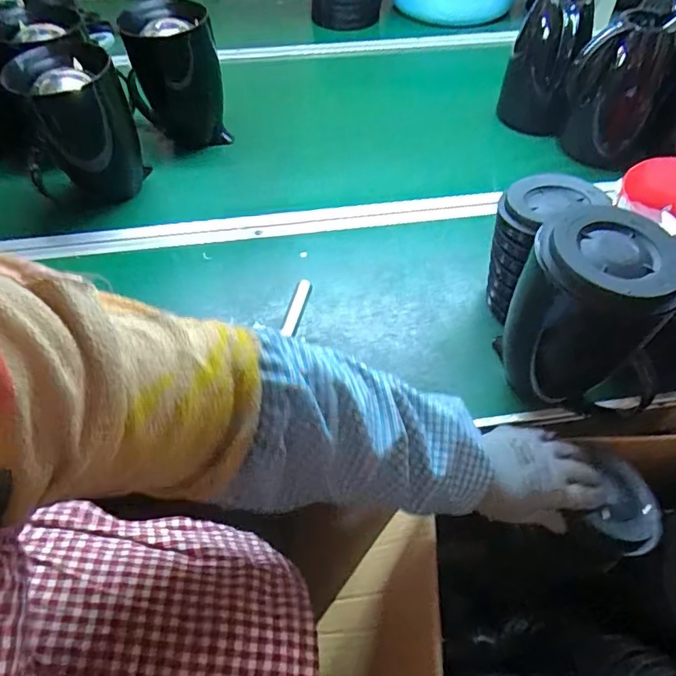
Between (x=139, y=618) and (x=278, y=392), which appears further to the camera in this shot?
(x=139, y=618)

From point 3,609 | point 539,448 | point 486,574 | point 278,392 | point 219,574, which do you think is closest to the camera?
point 3,609

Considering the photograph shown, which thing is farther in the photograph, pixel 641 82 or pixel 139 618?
pixel 641 82

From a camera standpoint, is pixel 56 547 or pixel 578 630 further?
pixel 578 630

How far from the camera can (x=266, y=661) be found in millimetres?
344

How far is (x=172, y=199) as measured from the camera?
34.75 inches

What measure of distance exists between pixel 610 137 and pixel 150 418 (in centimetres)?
84.7

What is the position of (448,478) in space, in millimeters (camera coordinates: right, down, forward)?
(87, 109, 383)

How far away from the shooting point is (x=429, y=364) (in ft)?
1.893

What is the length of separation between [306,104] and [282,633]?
0.989 meters

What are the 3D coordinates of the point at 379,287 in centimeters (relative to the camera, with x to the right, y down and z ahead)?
(5.4, -6.6, 63.7)

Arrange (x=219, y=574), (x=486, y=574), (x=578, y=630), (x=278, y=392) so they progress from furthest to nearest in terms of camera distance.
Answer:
(x=486, y=574), (x=578, y=630), (x=219, y=574), (x=278, y=392)

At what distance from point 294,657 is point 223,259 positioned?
481 mm

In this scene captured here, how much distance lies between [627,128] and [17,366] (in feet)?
2.909

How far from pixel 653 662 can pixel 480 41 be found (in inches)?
43.41

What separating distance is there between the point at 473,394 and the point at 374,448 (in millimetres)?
229

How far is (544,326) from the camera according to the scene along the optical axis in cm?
46.0

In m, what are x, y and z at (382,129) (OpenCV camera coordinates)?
(0.105, -0.483, 1.131)

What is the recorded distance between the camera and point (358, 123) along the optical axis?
3.629 feet

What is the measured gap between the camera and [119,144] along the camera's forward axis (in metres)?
0.716

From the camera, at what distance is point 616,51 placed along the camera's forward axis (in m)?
0.706

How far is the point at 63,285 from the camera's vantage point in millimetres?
239

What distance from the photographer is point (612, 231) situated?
1.378ft
